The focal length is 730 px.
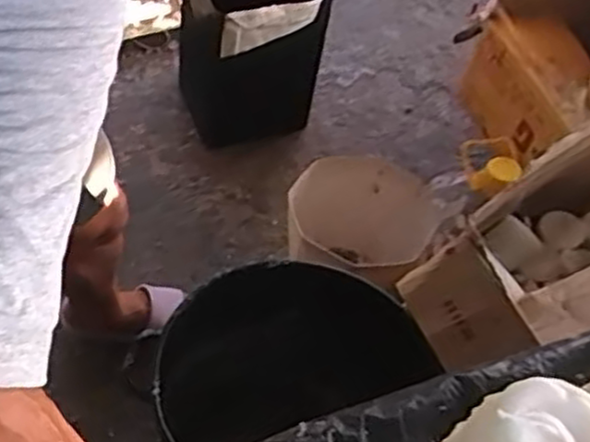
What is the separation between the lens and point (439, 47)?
1.688m

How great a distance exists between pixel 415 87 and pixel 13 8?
1344 mm

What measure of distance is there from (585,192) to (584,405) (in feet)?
2.479

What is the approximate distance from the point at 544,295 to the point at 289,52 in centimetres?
73.7

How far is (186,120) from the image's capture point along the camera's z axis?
4.868 ft

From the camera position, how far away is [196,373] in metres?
0.970

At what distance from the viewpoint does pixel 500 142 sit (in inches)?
48.19

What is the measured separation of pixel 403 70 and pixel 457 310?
88.8 cm

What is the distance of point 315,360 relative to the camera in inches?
36.65

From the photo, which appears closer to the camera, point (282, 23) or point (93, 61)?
point (93, 61)

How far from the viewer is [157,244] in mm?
1311

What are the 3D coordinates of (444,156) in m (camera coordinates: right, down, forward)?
(0.269, -0.123, 1.538)

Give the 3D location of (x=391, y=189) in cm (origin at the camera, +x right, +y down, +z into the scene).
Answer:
(13.7, -4.8, 122.9)

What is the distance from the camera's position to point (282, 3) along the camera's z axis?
124.6 cm

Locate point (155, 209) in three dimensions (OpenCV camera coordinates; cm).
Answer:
(-26.4, -2.0, 134.7)

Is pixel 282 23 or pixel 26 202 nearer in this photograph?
pixel 26 202

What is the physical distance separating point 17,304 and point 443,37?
4.836ft

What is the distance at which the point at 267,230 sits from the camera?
4.517 feet

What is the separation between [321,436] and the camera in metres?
0.482

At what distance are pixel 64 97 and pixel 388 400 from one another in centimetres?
29.4
